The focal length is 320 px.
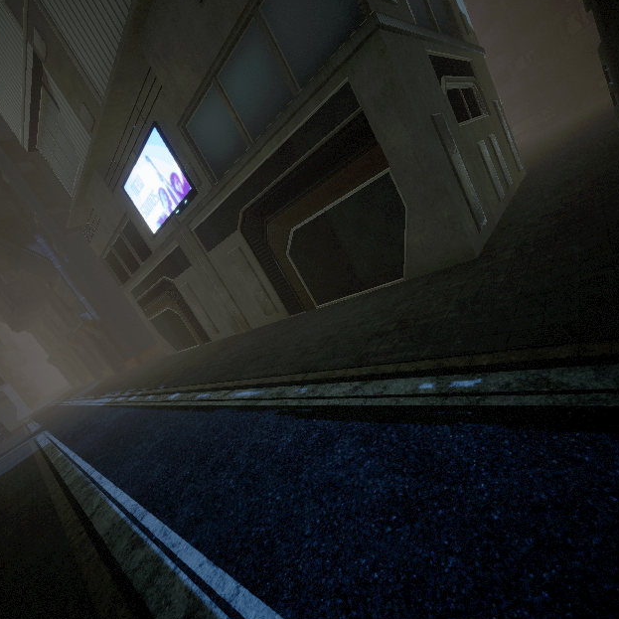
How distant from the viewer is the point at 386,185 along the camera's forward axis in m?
9.14

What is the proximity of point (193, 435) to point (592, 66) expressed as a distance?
48.0m

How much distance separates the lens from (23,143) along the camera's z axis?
864 inches

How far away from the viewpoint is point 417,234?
364 inches

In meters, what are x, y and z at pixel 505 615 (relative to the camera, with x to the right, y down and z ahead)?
(1.29, 2.02, 2.09)

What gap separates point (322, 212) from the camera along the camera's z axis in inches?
421

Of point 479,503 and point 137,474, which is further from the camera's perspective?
point 137,474

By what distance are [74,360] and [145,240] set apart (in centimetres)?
4140

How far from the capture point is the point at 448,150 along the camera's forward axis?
28.9ft

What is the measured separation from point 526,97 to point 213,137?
4121 centimetres

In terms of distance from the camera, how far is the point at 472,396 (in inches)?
160

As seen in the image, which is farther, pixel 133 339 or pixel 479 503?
pixel 133 339

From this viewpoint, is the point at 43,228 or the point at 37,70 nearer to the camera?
the point at 37,70

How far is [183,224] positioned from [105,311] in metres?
19.7

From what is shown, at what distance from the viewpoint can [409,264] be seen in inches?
387

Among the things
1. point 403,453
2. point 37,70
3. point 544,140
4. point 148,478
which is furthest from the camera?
point 544,140

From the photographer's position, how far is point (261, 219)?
1252 centimetres

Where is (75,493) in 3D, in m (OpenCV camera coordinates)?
(-6.25, 4.89, 8.36)

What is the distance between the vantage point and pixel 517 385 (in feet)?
12.7

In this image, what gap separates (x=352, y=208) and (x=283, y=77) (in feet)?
14.0

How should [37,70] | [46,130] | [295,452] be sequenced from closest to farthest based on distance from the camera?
[295,452]
[37,70]
[46,130]

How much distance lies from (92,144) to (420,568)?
20.5 metres

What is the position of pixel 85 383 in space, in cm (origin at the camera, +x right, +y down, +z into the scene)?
(-3624, 1190, 5107)
